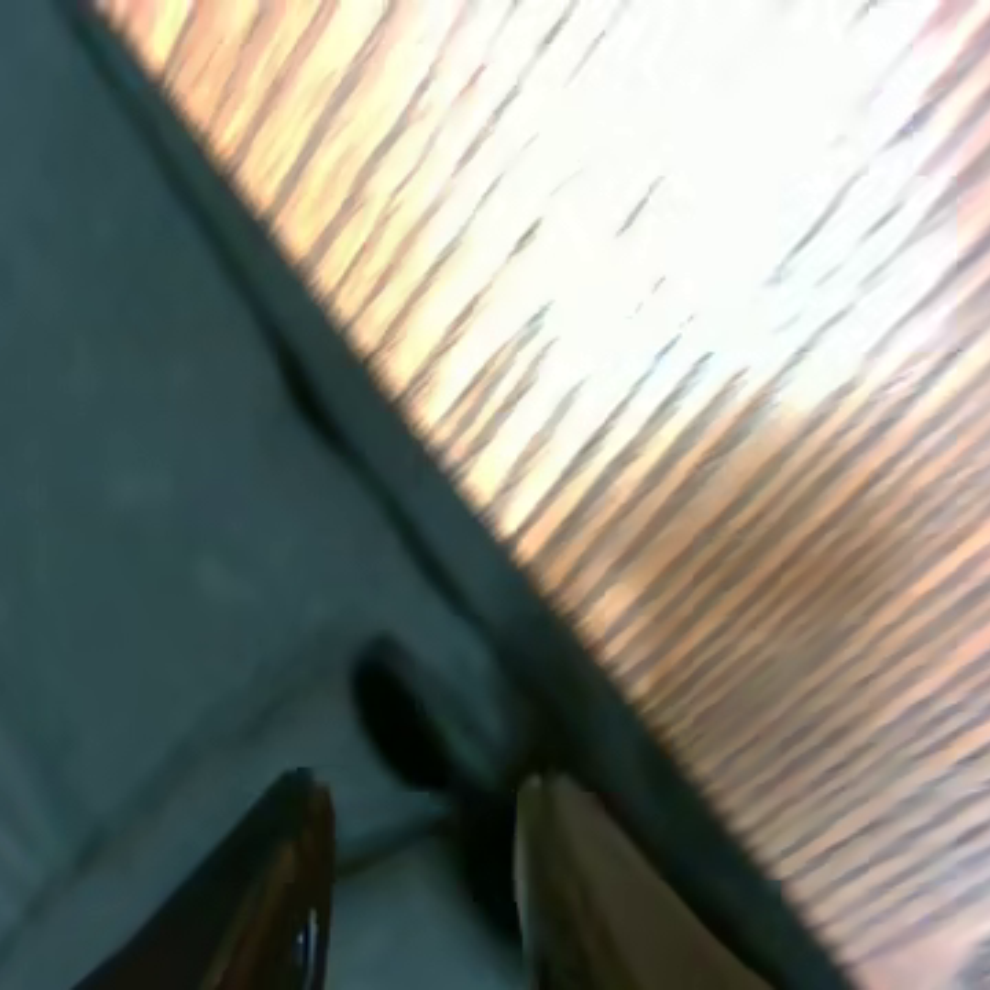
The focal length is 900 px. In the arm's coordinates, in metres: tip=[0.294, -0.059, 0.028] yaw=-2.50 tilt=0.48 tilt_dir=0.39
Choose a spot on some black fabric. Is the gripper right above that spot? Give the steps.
Black fabric: pixel (17, 512)
Where the gripper would land: (540, 664)
Offset right in the picture ≈ -0.110 m
Offset up in the picture ≈ 0.003 m
Picture right, in the arm's axes = (cos(yaw), sin(yaw)) = (cos(-2.50), sin(-2.50)) = (-0.801, -0.598)
Picture up, in the arm's axes = (-sin(yaw), cos(yaw)) = (0.598, -0.801)
Move = offset right × picture right + offset up × picture up = -0.110 × (-0.801, -0.598) + 0.003 × (0.598, -0.801) = (0.090, 0.063) m
Target = tip + move = (0.294, -0.059) + (0.090, 0.063) = (0.384, 0.004) m
Length of the move = √(0.090² + 0.063²) = 0.110 m
Lined up (within 0.02 m)? 0.110 ≥ 0.02, so no
